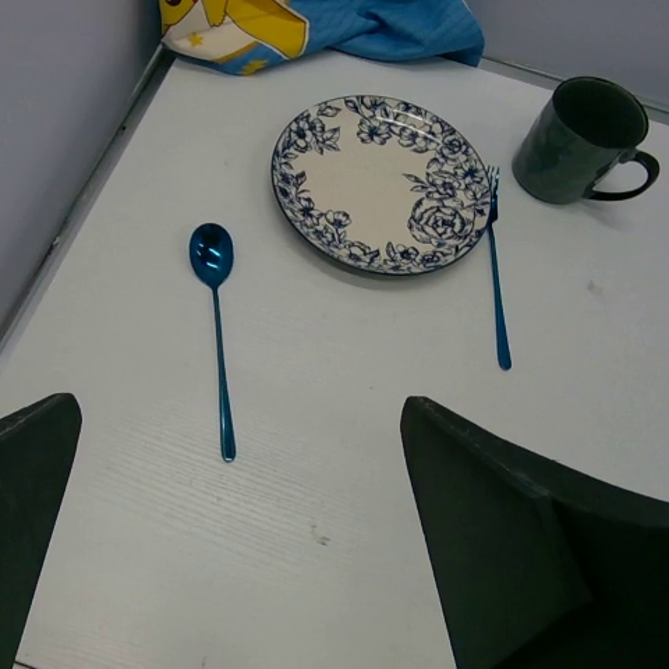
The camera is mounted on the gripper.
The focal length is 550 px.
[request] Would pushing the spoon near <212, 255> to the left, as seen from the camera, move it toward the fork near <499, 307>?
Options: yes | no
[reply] no
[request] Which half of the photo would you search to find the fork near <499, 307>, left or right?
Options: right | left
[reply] right
